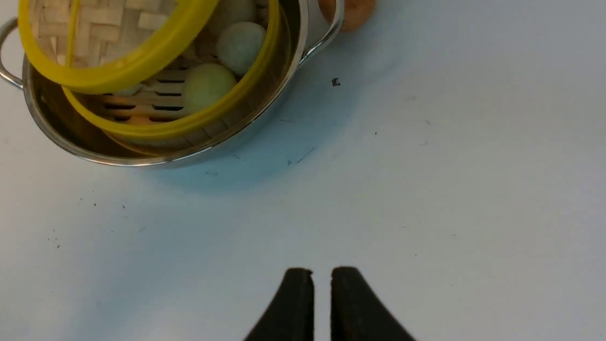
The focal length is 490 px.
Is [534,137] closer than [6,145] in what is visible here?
Yes

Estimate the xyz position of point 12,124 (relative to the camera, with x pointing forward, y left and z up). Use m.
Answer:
(0.523, 0.307, 0.049)

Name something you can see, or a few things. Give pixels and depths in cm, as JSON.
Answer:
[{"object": "lid", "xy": [109, 21], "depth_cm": 35.8}]

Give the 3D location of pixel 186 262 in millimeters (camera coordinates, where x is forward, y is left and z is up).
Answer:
(440, 104, -82)

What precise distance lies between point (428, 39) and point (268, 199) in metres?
0.227

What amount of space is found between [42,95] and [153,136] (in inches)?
4.65

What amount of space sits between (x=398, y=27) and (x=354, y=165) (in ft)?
0.522

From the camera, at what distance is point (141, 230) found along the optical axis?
45.9 centimetres

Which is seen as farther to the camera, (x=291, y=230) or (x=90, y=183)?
(x=90, y=183)

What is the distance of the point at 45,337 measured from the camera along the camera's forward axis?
17.07 inches

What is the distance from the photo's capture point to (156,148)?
0.432 meters

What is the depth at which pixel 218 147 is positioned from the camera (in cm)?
40.1

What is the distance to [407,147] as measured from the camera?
1.478 ft

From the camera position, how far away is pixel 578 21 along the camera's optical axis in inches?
18.74

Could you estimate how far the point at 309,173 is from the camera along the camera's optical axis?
0.455m

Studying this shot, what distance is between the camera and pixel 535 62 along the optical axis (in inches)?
18.34

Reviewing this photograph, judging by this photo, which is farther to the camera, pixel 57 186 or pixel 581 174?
pixel 57 186

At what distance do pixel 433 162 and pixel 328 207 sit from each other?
10.3 centimetres
